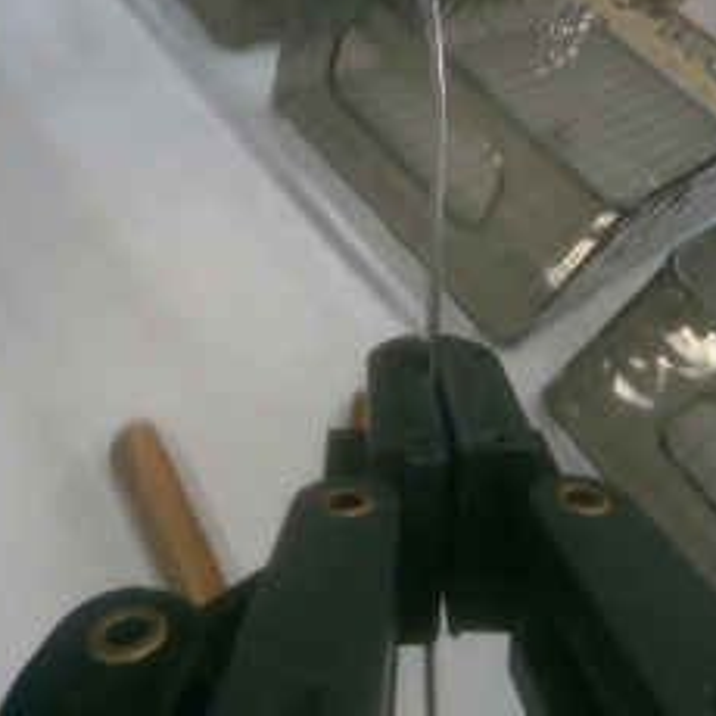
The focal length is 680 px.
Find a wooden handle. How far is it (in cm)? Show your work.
Position in the image: (141, 459)
Opposite edges: (142, 525), (187, 504)
Size in the image = sqrt((187 - 142)**2 + (525 - 504)**2) = 50 px
Real size ~ 1.3 cm
Distance = focal length * real size / size in the image = 680 * 1.3 / 50 = 17.7 cm
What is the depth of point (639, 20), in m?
0.408
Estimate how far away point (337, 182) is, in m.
0.276
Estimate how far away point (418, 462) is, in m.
0.075
